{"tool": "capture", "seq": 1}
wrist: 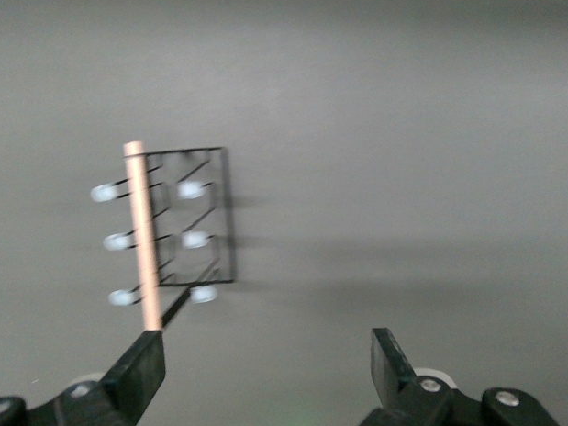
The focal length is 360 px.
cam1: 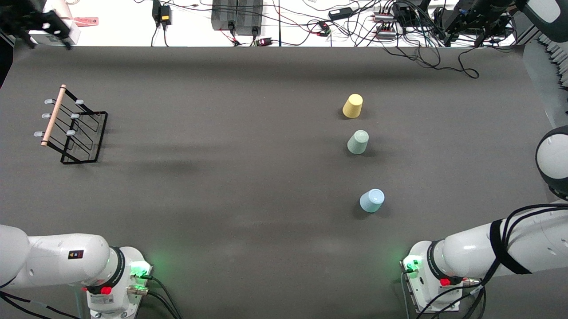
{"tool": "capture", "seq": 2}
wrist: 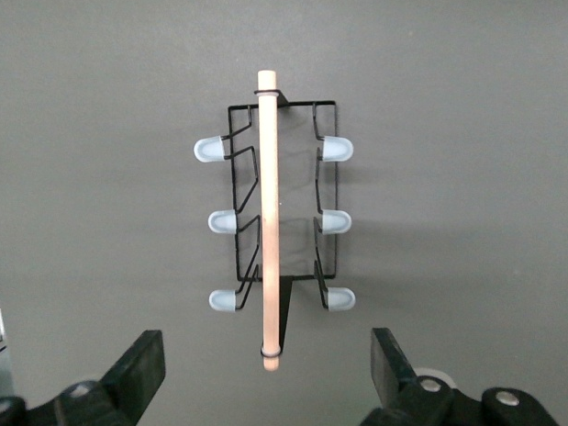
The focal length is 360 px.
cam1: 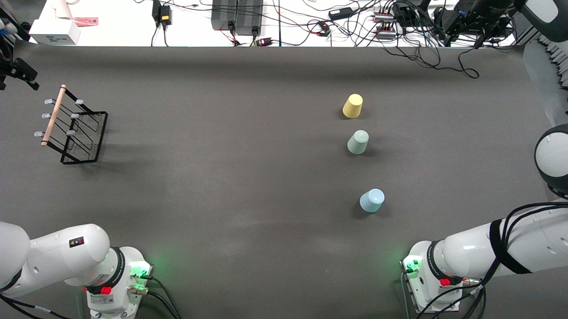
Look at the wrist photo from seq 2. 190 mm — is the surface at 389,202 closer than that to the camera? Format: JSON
{"estimate": false}
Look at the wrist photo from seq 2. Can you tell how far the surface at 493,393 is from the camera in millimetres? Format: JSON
{"estimate_mm": 97}
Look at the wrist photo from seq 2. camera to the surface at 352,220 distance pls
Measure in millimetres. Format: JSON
{"estimate_mm": 459}
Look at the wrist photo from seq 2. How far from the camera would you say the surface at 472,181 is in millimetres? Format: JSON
{"estimate_mm": 440}
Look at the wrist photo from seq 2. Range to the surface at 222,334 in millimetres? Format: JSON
{"estimate_mm": 502}
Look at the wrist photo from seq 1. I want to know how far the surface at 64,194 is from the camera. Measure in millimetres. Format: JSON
{"estimate_mm": 600}
